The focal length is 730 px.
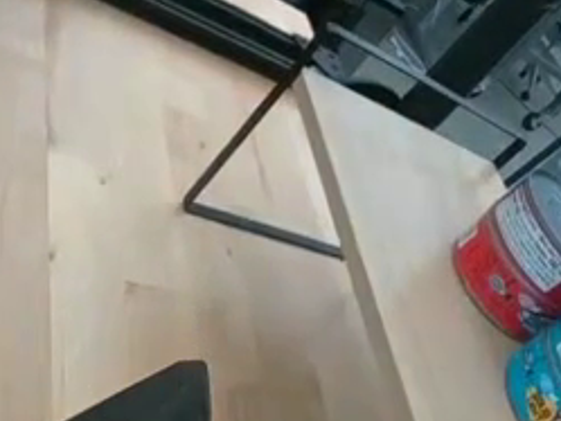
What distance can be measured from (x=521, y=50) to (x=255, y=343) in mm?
1782

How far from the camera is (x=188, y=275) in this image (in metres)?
0.511

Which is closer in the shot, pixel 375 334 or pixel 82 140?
pixel 375 334

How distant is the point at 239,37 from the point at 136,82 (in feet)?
0.531

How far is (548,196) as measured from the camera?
40.3 centimetres

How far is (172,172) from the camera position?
576 millimetres

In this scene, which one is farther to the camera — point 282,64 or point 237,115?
point 282,64

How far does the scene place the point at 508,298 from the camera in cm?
39.7

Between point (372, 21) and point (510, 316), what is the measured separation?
205.5 cm

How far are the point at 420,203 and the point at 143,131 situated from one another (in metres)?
0.243

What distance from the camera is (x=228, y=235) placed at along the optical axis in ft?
1.849

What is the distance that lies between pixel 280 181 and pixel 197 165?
0.087 m

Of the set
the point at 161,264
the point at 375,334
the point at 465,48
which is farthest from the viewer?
the point at 465,48

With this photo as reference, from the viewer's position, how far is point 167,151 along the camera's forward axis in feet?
1.940

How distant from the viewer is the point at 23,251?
0.444 meters

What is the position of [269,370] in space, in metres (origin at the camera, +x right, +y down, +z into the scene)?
(-0.007, 0.109, 0.493)

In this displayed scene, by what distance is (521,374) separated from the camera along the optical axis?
363 millimetres

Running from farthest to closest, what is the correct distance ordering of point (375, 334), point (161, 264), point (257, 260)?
1. point (257, 260)
2. point (161, 264)
3. point (375, 334)

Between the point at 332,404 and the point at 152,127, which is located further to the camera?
the point at 152,127

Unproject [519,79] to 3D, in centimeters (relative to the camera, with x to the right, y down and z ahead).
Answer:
(134.1, -73.4, 400.0)

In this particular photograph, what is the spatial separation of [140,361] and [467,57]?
5.962ft

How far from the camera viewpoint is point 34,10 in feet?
2.001

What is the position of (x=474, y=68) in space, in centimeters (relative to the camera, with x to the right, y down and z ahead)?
(55.6, -40.5, 205.8)
